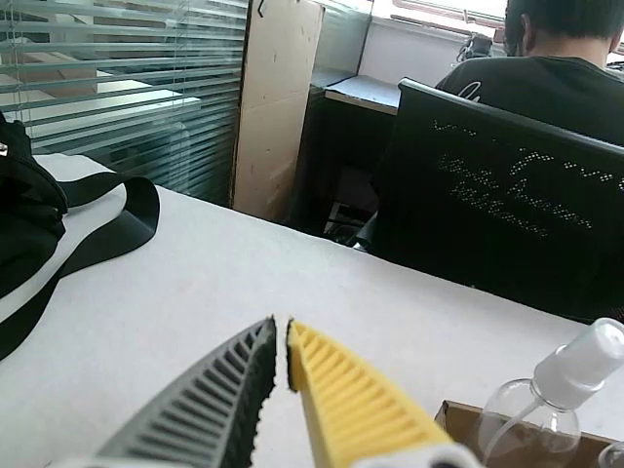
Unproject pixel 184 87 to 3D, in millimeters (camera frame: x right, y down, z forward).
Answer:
(-289, -336, 998)

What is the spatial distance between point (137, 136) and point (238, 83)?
1.260ft

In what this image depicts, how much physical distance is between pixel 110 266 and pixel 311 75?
4.351 feet

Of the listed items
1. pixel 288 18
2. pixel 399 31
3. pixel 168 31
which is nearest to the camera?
pixel 168 31

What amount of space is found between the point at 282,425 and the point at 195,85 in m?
0.910

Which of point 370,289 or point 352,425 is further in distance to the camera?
point 370,289

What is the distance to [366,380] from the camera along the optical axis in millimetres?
101

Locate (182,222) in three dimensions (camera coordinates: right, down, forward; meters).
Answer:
(-0.155, -0.015, 0.526)

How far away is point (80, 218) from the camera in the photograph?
48.6 centimetres

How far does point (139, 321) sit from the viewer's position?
36.6 centimetres

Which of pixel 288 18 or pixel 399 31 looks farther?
pixel 399 31

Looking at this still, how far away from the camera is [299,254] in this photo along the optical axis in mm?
510

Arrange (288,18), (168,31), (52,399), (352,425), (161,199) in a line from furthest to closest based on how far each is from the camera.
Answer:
(288,18) → (168,31) → (161,199) → (52,399) → (352,425)

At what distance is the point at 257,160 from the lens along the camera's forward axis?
54.28 inches

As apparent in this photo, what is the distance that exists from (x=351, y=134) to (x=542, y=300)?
1440 millimetres

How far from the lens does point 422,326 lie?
1.421 ft

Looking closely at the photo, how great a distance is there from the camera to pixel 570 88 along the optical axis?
739 mm

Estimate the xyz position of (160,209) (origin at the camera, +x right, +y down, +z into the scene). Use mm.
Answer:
(-188, -33, 546)

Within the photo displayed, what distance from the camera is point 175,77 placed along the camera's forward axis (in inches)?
37.78

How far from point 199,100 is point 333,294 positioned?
0.782 m

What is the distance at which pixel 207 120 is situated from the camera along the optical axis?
43.99 inches

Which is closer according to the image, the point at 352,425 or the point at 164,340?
the point at 352,425

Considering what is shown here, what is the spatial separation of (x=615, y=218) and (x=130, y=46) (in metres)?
0.823
